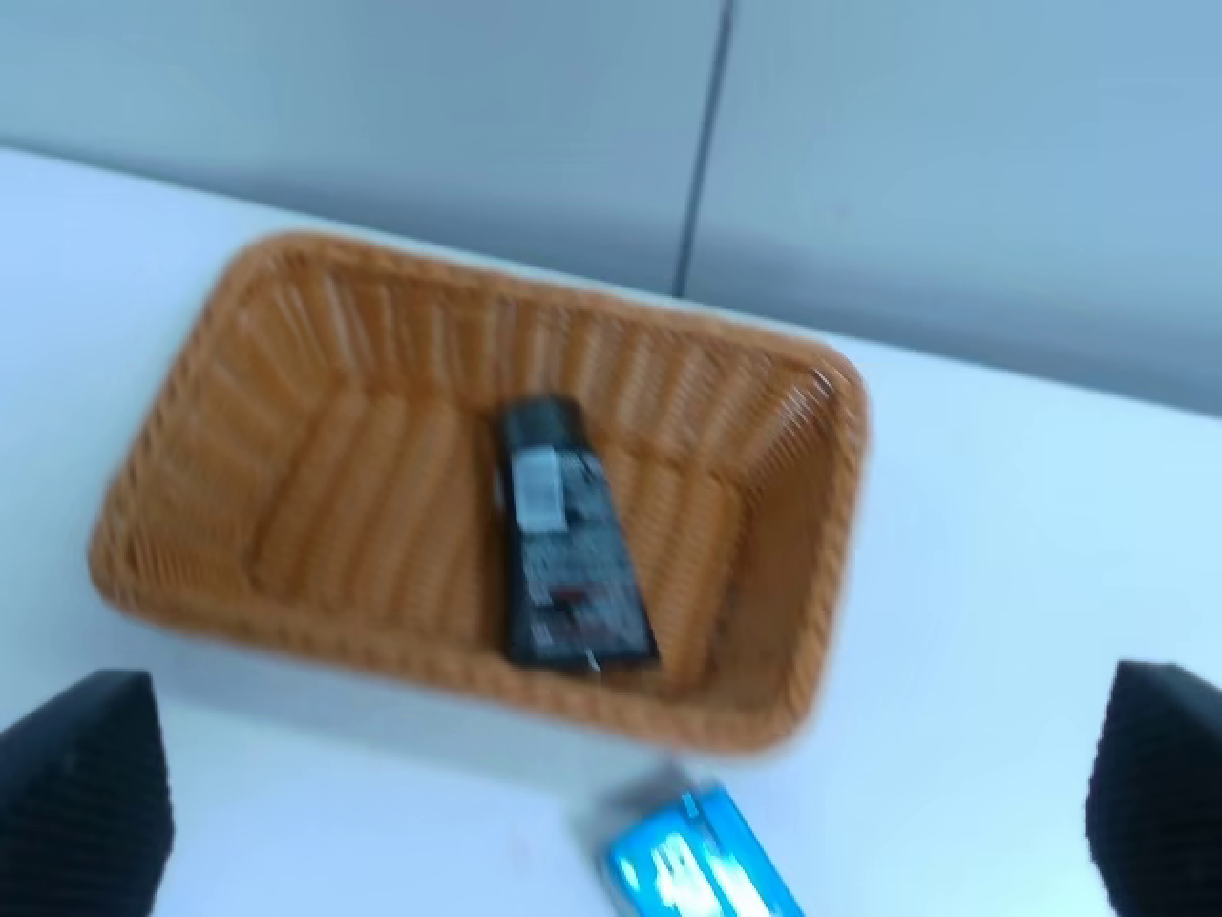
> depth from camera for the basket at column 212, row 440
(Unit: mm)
514
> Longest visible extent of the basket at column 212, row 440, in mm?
297
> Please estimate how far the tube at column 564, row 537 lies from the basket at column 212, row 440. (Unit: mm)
163
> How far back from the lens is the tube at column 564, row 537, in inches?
19.8
